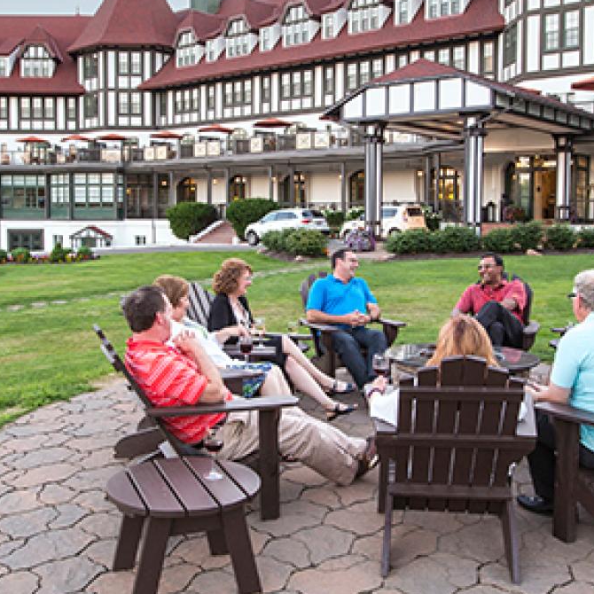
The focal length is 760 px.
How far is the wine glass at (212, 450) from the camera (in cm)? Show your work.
Edge pixels: (212, 427), (213, 480)
Physical size ≈ 30.5 cm
Size in pixels = √((213 - 212)² + (480 - 427)²) = 53 px
Depth = focal length · physical size / size in pixels = 760 · 30.5 / 53 = 437.4 cm
